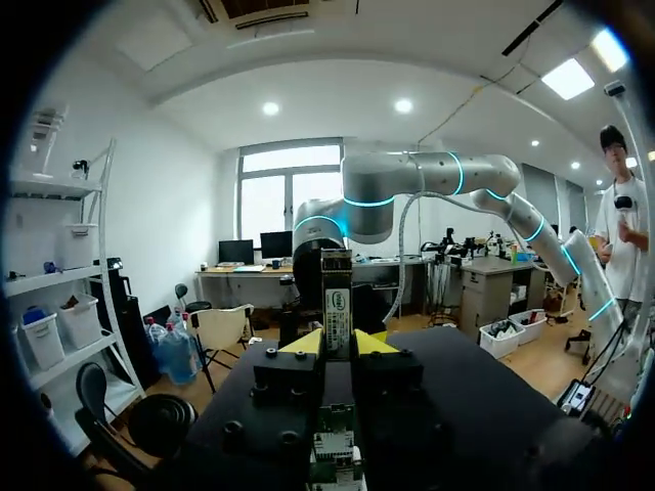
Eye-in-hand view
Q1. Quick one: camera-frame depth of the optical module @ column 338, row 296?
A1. ~0.105 m

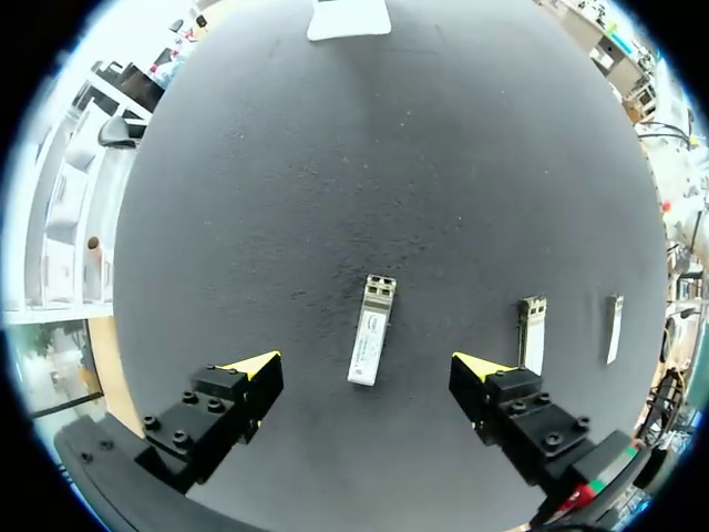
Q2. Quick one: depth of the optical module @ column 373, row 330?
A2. ~0.112 m

